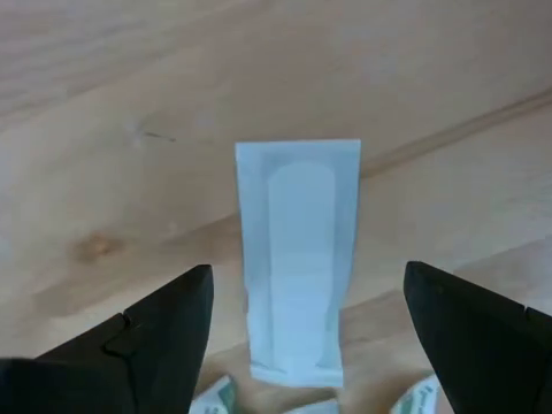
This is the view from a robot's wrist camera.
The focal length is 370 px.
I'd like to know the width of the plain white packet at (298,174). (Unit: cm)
about 3.3 centimeters
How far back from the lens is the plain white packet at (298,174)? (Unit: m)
about 0.104 meters
